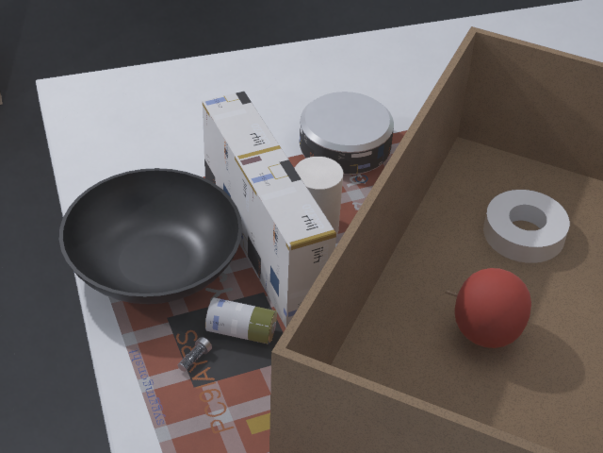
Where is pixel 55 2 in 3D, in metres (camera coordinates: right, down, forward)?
(-0.544, -0.494, 2.372)

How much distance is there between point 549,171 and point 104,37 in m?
1.499

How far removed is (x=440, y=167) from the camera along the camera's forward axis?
0.975 meters

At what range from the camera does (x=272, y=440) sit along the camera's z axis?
73.4 cm

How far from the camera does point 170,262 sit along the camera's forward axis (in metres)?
0.879

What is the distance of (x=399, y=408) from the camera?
2.131 feet

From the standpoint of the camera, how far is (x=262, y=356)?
818 millimetres

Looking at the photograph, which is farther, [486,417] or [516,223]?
[516,223]

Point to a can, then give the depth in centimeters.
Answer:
[347, 131], 95.7 centimeters

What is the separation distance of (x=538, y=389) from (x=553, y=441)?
0.150 feet

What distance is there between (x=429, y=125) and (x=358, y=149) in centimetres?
9.5

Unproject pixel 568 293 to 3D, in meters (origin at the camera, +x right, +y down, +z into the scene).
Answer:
(0.216, 0.055, 0.871)

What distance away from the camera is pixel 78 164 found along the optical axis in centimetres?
96.7

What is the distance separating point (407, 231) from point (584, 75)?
0.199 metres

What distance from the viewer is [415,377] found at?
805 mm

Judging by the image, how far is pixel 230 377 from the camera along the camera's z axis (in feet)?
2.635

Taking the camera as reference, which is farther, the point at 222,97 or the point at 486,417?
the point at 222,97

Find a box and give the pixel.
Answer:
(267, 201)

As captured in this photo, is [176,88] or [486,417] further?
[176,88]
